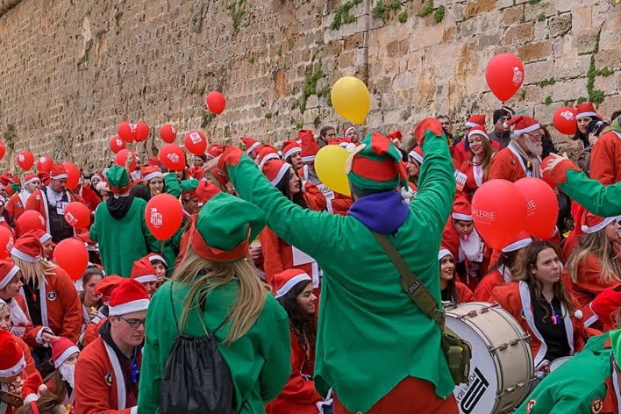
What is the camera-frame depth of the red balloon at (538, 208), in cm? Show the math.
Edge pixels: (532, 177), (548, 239)
Actual span across the view: about 34.7 cm
Span in the image = sqrt((548 - 532)^2 + (239 - 177)^2) = 64 px
Focal length: about 940 px
Distance = focal length * actual span / span in the image = 940 * 34.7 / 64 = 509.7 cm
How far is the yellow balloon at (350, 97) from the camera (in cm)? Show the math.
Edge pixels: (353, 76), (353, 124)
Actual span across the view: about 35.0 cm
Span in the image = 124 - 76 = 48 px
Distance = focal length * actual span / span in the image = 940 * 35.0 / 48 = 685.4 cm
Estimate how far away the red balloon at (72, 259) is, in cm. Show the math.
Edge pixels: (72, 237), (72, 280)
Actual span across the view: about 30.4 cm
Span in the image = 280 - 237 = 43 px
Distance = focal length * actual span / span in the image = 940 * 30.4 / 43 = 664.6 cm
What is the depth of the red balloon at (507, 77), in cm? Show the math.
Edge pixels: (505, 52), (505, 102)
Actual span across the view: about 38.1 cm
Span in the image = 102 - 52 = 50 px
Distance = focal length * actual span / span in the image = 940 * 38.1 / 50 = 716.3 cm
